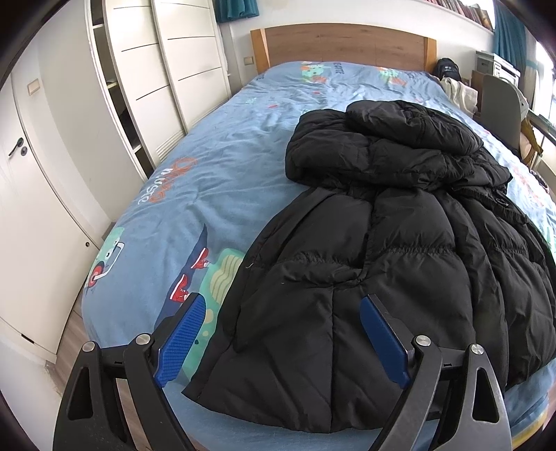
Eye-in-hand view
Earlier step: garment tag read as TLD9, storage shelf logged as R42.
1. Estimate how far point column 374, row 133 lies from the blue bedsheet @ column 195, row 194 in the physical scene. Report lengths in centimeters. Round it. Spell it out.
thirty-eight centimetres
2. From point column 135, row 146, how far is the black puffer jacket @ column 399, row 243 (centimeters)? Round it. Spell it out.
one hundred seventeen centimetres
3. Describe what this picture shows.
Two black grippers with blue pads reach toward clothing laid out on a bed in a bedroom with white wardrobes, a door and a chair by a desk.
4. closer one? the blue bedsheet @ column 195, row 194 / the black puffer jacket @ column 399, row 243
the black puffer jacket
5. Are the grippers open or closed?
Both are open.
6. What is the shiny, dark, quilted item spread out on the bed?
It is a black puffer jacket.
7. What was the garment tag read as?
TLD9
